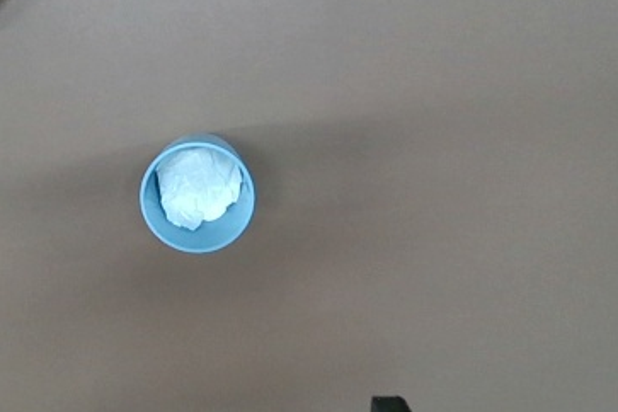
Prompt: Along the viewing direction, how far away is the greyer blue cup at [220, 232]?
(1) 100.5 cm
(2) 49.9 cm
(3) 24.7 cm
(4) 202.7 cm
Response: (2)

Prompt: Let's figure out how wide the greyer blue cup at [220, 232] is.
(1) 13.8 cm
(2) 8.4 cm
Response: (2)

